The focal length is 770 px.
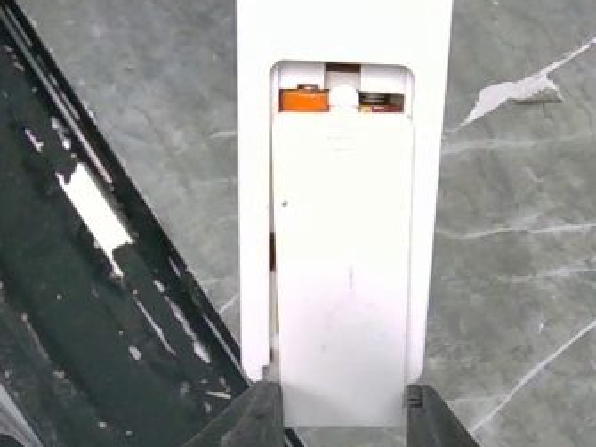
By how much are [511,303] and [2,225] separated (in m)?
0.168

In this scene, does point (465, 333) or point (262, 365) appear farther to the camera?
point (465, 333)

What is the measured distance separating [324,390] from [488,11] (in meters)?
0.158

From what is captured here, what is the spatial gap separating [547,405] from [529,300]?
36mm

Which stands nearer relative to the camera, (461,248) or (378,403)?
(378,403)

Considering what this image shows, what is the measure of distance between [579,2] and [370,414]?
17.1 cm

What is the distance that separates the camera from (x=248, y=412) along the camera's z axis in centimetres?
12.2

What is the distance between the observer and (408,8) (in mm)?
128

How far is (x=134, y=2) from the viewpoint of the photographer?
0.260m

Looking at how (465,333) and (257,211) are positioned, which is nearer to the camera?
(257,211)

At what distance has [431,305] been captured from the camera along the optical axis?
9.96 inches

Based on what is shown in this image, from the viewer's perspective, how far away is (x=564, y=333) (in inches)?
9.86

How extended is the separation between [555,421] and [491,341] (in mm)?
35

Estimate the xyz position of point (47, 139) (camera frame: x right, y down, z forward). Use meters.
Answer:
(-0.080, -0.026, 0.260)

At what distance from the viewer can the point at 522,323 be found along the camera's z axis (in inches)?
9.89

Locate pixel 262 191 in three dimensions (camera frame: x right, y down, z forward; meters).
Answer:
(-0.006, -0.005, 0.138)

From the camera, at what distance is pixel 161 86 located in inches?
10.22

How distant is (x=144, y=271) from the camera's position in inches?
10.14

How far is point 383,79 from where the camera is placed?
13.2 cm

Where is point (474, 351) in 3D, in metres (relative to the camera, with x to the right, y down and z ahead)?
(0.059, 0.043, 0.252)
